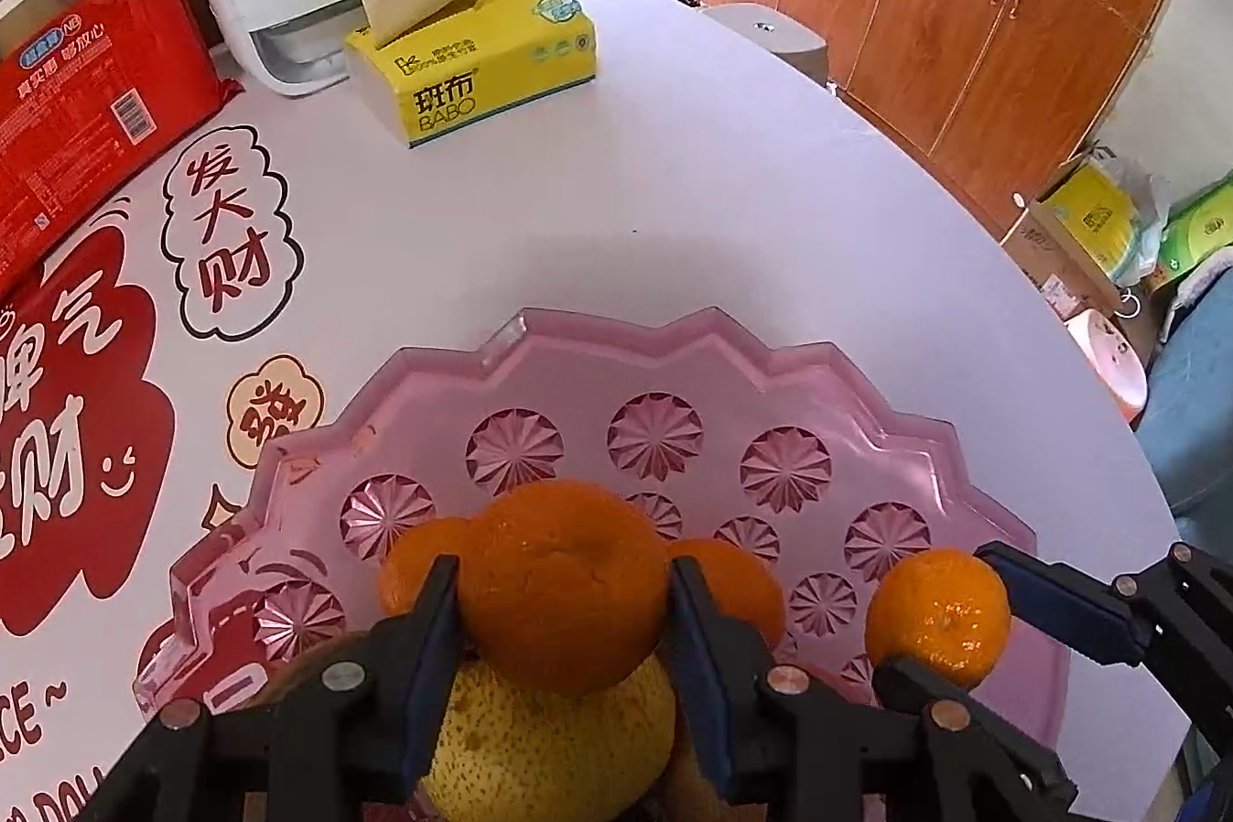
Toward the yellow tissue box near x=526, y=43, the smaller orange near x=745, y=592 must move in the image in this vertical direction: up.
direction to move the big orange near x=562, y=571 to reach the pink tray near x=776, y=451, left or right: right
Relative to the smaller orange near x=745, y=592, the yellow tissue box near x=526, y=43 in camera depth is farther.
